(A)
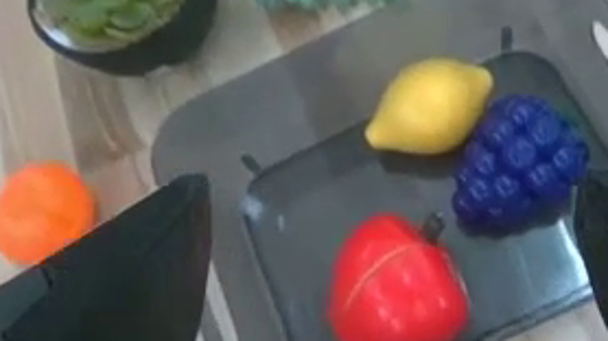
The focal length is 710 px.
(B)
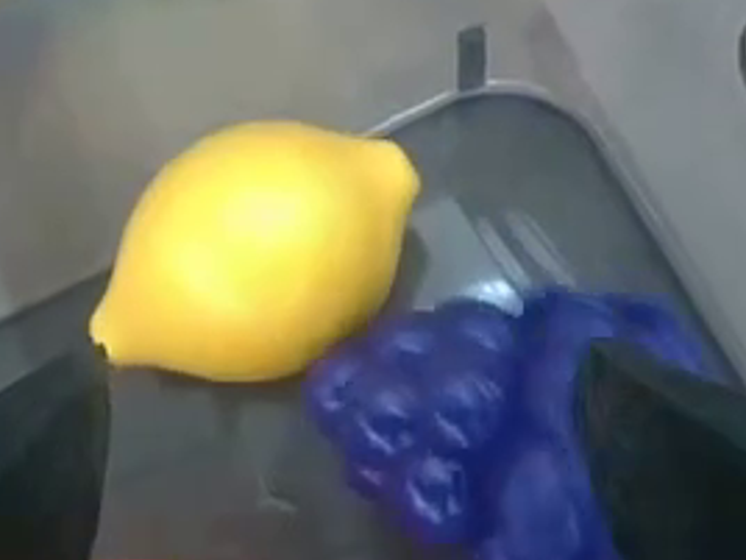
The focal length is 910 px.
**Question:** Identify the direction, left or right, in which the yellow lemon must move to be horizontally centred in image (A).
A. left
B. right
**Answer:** A. left

